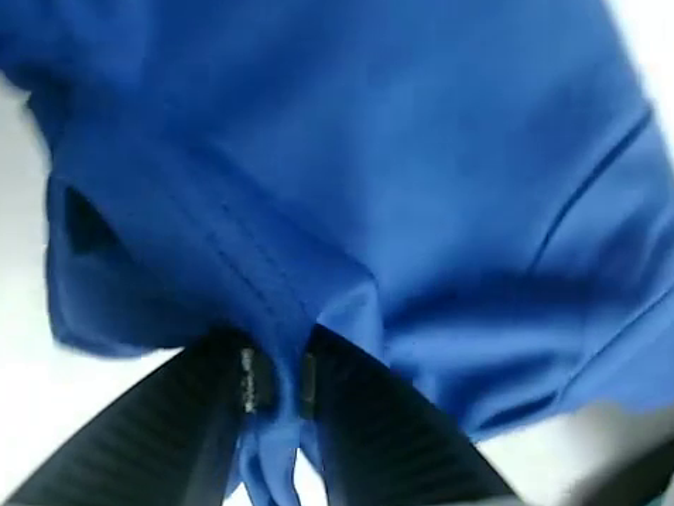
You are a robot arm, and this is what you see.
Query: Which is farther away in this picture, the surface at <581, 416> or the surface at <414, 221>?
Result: surface at <581, 416>
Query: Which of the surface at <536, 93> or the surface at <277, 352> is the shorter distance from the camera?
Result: surface at <277, 352>
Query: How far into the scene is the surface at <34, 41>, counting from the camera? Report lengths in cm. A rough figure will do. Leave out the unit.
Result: 15
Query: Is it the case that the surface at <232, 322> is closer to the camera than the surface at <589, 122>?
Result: yes
